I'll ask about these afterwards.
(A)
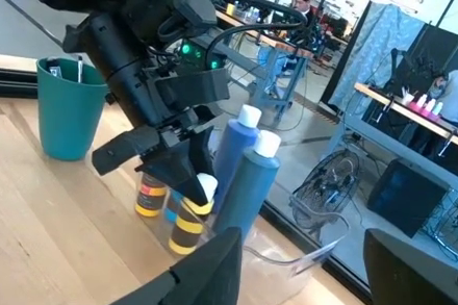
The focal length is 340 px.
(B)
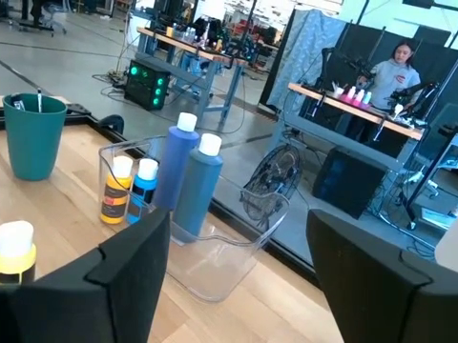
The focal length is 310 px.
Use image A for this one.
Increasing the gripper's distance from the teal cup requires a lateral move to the right.
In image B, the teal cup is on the left.
